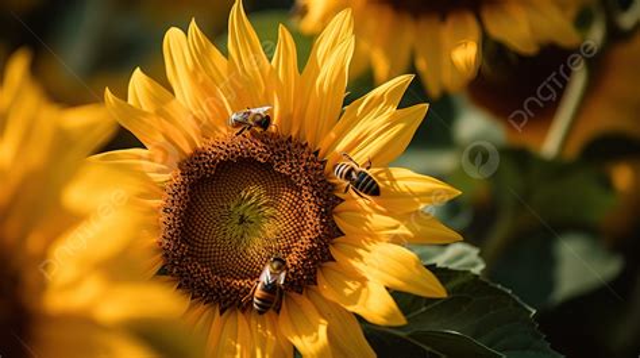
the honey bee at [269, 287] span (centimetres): 1.5
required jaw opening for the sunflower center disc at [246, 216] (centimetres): 4.6
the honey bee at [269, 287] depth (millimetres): 466
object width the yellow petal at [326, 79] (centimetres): 1.1
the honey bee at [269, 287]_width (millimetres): 7
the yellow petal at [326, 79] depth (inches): 18.9
